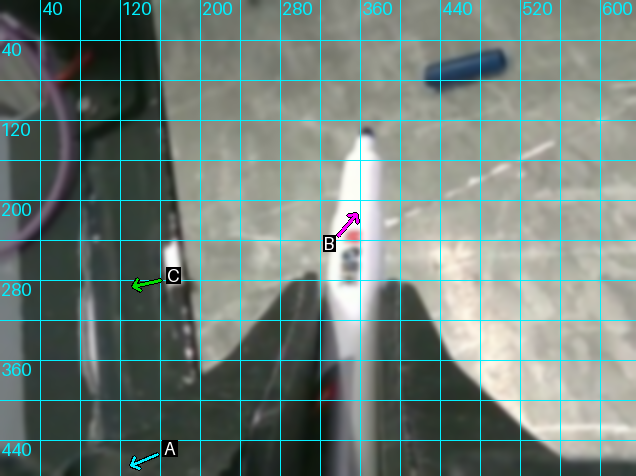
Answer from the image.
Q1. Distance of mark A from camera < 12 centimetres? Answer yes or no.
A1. Yes

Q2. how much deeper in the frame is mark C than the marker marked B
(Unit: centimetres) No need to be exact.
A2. 36

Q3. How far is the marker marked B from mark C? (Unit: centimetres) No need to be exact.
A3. 38

